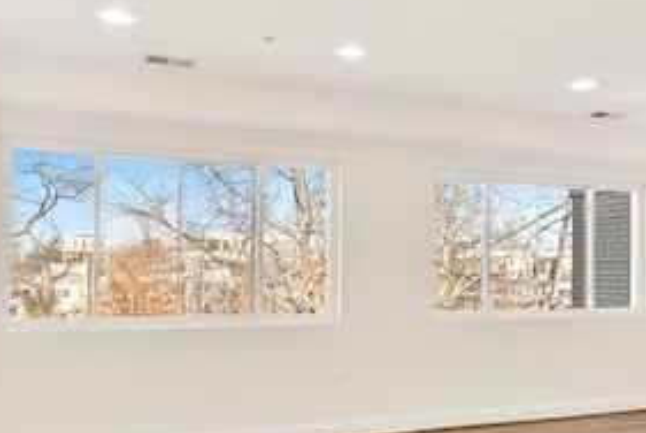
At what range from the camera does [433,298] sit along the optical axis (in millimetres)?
5829

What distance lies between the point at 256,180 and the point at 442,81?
5.33 feet

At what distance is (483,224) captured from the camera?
6154 mm

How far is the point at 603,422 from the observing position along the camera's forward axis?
5.91 metres

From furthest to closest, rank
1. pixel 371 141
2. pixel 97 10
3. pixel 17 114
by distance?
pixel 371 141 → pixel 17 114 → pixel 97 10

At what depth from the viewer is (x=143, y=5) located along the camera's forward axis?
368 cm

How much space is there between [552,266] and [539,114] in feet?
4.95

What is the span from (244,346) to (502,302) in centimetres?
246

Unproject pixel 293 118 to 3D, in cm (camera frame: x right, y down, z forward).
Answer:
(-20, -70, 513)

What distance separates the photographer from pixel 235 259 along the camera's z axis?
538 centimetres

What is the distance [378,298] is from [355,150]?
122cm

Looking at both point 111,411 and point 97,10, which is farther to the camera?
point 111,411

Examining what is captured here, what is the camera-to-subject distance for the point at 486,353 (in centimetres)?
592

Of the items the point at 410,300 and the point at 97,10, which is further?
the point at 410,300

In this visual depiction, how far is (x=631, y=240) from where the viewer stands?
6.77m

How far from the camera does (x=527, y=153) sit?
20.1ft

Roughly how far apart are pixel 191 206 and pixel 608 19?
315cm

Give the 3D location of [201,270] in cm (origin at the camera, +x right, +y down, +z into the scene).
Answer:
(-91, 43, 528)

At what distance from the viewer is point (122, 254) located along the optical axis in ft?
16.7

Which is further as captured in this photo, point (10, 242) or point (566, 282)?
point (566, 282)

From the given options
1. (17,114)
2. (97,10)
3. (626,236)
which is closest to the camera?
(97,10)

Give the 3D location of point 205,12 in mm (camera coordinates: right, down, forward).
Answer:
(-601, -1054, 3756)

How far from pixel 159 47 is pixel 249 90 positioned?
83cm
